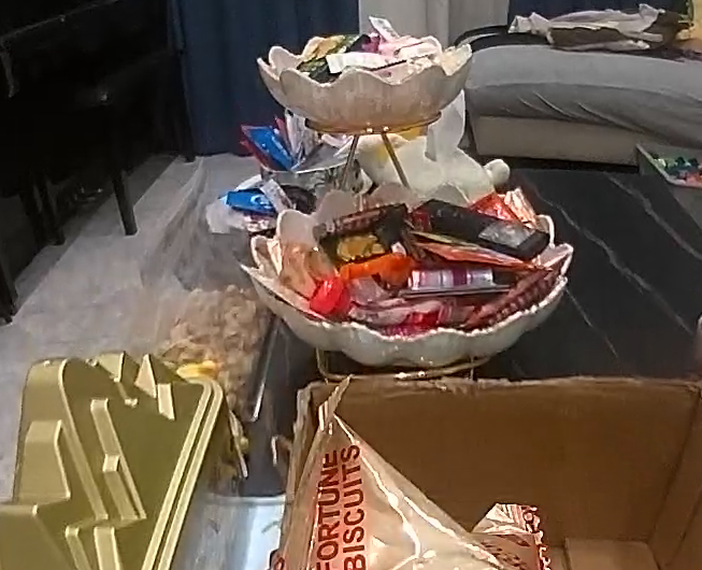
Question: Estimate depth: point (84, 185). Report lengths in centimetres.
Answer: The depth is 216.4 cm.

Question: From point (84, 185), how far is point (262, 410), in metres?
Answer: That's roughly 1.858 m.

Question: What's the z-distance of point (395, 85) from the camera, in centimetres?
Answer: Approximately 52.6 cm.

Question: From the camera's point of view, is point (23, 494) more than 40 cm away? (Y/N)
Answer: N

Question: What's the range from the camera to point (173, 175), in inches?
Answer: 96.8 in from the camera.

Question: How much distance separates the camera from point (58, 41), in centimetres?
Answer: Roughly 166.9 cm.

